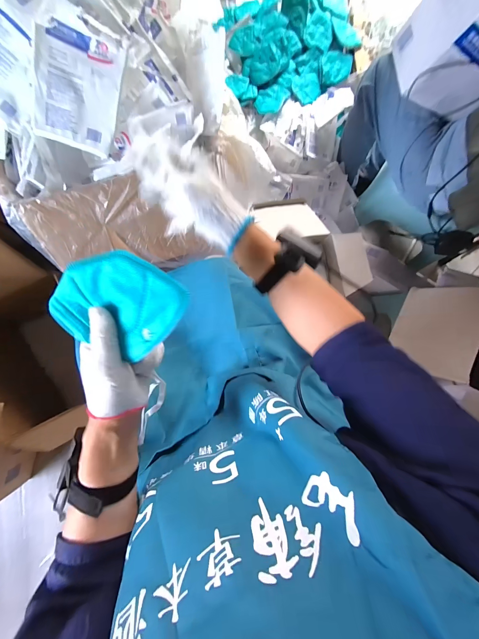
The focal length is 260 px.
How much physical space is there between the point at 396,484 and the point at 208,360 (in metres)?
0.403

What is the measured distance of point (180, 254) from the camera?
645mm

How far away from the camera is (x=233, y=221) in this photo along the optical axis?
316mm

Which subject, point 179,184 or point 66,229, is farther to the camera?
point 66,229

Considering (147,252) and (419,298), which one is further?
(419,298)

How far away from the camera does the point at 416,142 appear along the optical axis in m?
0.751

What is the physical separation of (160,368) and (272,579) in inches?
15.34

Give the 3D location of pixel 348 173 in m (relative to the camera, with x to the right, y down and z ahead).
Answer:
(0.423, -0.569, 1.008)

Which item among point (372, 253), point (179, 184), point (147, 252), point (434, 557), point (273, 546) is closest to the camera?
point (434, 557)

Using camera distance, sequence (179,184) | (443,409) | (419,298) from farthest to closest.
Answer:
1. (419,298)
2. (179,184)
3. (443,409)

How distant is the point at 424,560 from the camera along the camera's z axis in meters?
0.146

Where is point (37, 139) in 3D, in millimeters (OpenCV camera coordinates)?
(-352, -313, 451)

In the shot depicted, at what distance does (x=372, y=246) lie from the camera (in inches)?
47.00

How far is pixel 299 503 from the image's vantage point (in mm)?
218

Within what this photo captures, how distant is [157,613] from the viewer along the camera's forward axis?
187 mm

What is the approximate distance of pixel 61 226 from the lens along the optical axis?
51.7 cm

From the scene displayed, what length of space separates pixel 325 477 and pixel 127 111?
652 millimetres

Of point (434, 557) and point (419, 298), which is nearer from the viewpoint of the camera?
point (434, 557)

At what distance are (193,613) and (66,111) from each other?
659 mm

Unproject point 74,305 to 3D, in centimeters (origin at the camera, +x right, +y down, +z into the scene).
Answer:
(-16.1, -1.4, 25.3)

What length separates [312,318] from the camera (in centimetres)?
31.2

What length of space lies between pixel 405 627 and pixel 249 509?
0.415 ft

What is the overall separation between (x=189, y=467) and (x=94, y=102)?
1.933 feet
